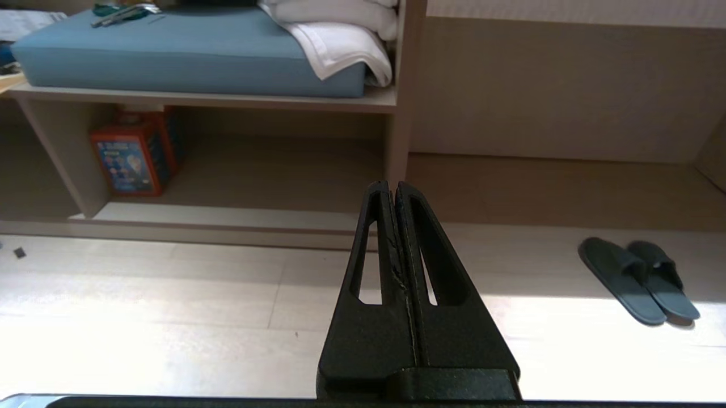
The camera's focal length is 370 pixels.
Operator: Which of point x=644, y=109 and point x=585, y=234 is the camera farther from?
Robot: point x=644, y=109
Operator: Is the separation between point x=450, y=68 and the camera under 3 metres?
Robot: yes
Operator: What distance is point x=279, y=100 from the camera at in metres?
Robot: ~0.76 metres
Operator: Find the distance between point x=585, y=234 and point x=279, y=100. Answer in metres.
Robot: ~0.94 metres
